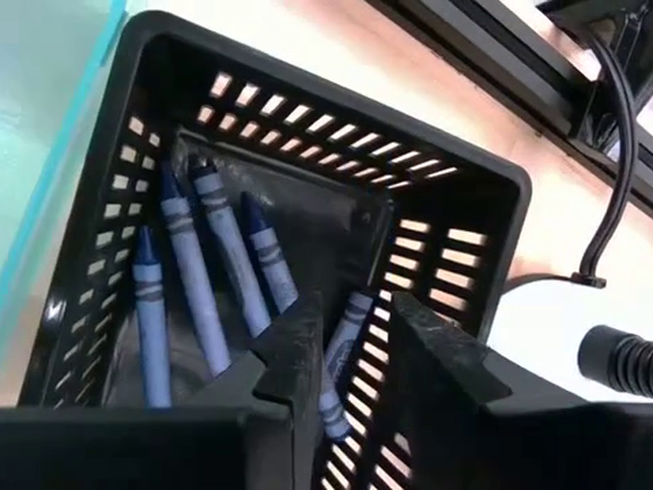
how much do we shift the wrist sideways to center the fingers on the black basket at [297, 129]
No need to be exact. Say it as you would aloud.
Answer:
eighteen millimetres to the left
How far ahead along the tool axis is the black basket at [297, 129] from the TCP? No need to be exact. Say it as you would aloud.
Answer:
thirty-five millimetres
